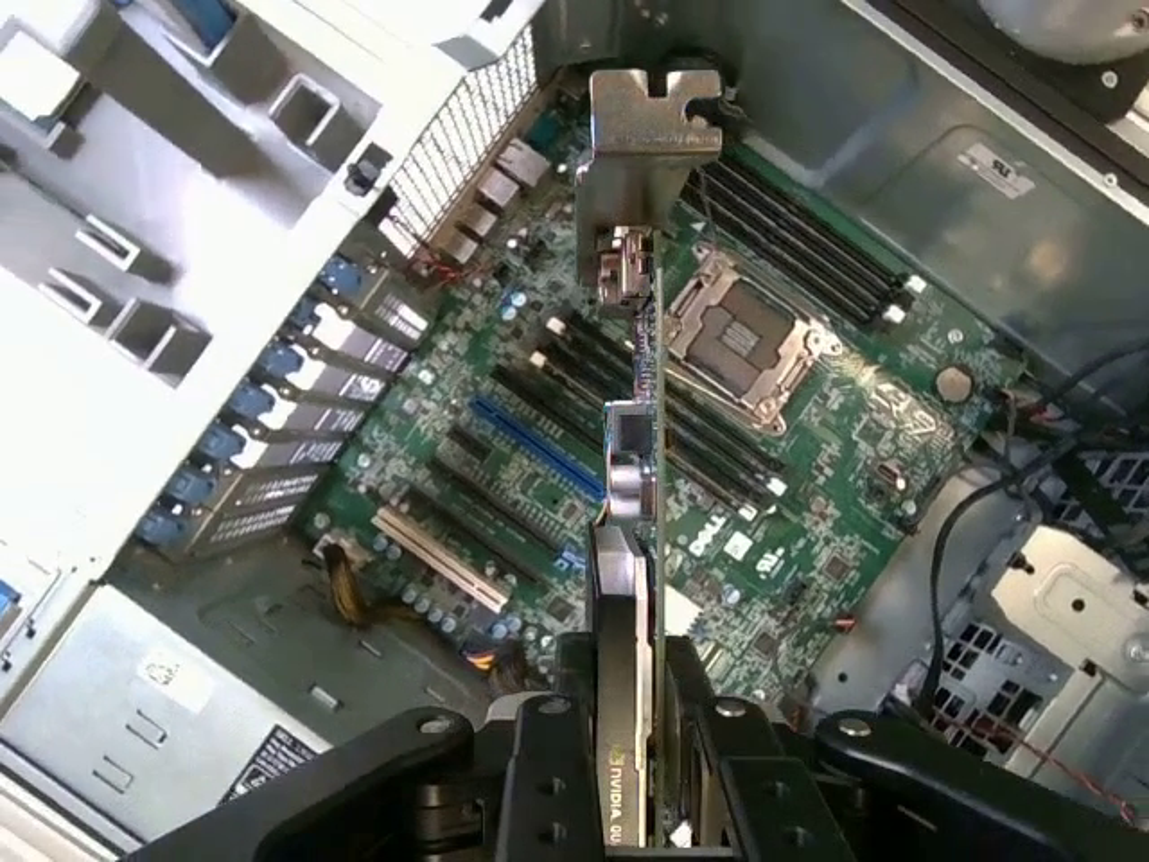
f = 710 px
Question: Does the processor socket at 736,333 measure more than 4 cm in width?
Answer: yes

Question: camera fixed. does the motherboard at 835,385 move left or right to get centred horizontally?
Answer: left

